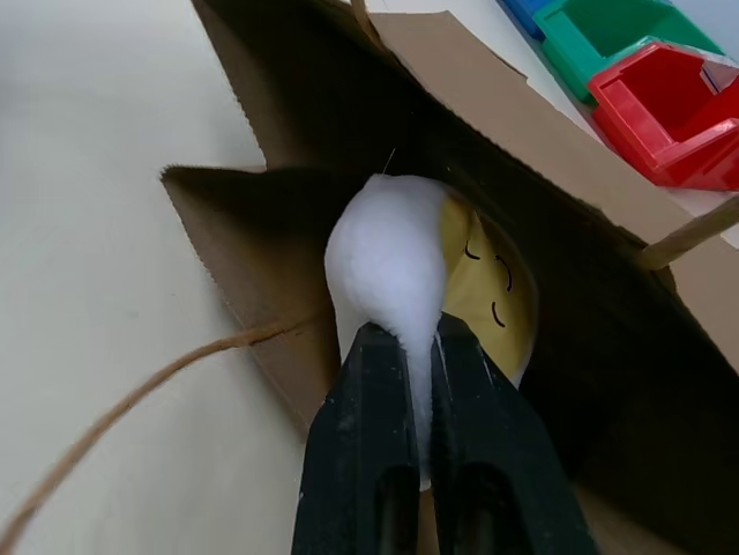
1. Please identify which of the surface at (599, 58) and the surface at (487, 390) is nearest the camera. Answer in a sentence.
When the surface at (599, 58) and the surface at (487, 390) are compared by distance to the camera, the closer is the surface at (487, 390).
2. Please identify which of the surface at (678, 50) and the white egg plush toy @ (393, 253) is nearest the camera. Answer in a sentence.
When the surface at (678, 50) and the white egg plush toy @ (393, 253) are compared by distance to the camera, the closer is the white egg plush toy @ (393, 253).
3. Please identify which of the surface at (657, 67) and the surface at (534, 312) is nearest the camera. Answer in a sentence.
When the surface at (657, 67) and the surface at (534, 312) are compared by distance to the camera, the closer is the surface at (534, 312).
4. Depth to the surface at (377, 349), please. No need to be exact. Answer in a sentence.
The range from the camera to the surface at (377, 349) is 7 cm.
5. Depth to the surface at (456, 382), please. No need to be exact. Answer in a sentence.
Seen from the camera, the surface at (456, 382) lies at a depth of 7 cm.
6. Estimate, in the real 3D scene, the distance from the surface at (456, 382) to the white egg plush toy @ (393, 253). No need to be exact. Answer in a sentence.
From the surface at (456, 382) to the white egg plush toy @ (393, 253) it is 3 cm.
